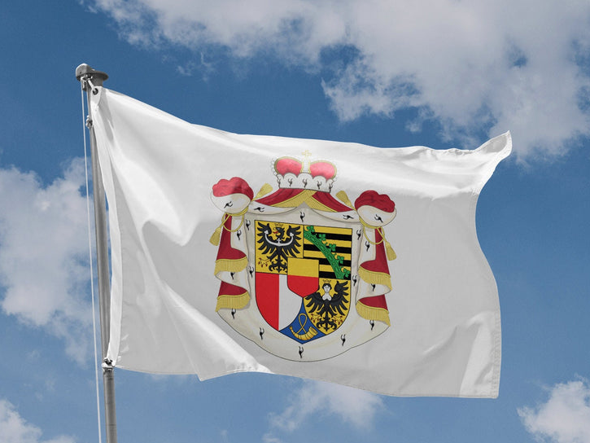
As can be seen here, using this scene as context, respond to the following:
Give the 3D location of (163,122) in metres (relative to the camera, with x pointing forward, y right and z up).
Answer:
(13.71, -1.89, 1.42)

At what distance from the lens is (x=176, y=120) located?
13.9m

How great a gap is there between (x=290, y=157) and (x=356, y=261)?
184 cm

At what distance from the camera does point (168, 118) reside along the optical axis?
544 inches

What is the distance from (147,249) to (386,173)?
4.01m

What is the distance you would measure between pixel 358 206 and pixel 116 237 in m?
3.67

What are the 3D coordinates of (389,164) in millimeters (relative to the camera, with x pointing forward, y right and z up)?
(14928, 1473, 882)

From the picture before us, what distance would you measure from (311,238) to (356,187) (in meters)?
1.13

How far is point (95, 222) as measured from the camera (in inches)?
499

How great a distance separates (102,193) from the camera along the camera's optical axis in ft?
42.2

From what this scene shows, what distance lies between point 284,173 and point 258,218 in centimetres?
83

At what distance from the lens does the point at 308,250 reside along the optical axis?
45.3 ft

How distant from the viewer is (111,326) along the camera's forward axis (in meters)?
12.4

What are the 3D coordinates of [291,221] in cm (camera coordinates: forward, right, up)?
(1385, -5, 1)

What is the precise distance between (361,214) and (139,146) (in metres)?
3.42

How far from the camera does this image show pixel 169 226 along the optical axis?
1317 cm

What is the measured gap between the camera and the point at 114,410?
1219cm

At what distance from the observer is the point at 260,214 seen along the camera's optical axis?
13744 millimetres
